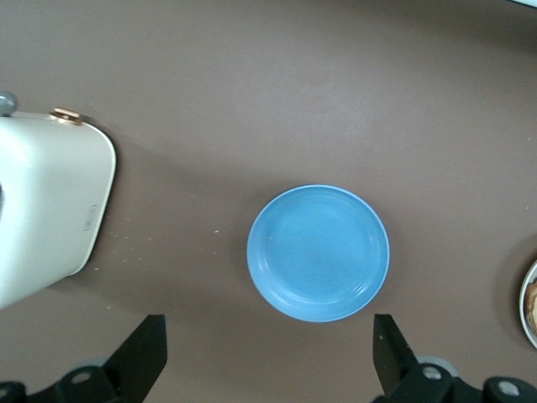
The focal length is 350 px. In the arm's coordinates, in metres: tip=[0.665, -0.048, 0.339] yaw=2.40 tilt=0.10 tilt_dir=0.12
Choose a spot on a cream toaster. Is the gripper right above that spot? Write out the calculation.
Cream toaster: pixel (45, 203)
Going straight down, the gripper lands at: (301, 195)
Error right in the image ≈ -0.276 m
Error up in the image ≈ 0.016 m (as if seen from straight overhead; perspective puts the point's pixel below the landing spot)
Image right, in the arm's axes = (cos(yaw), sin(yaw)) = (cos(2.40), sin(2.40)) = (-0.737, 0.675)
Image up, in the arm's axes = (-sin(yaw), cos(yaw)) = (-0.675, -0.737)
Move = error right · image right + error up · image up = -0.276 · (-0.737, 0.675) + 0.016 · (-0.675, -0.737) = (0.193, -0.198) m
Target = tip + move = (0.665, -0.048) + (0.193, -0.198) = (0.858, -0.246) m
Distance to move = √(0.193² + (-0.198)²) = 0.277 m
Lined up (within 0.02 m)? 0.277 ≥ 0.02, so no
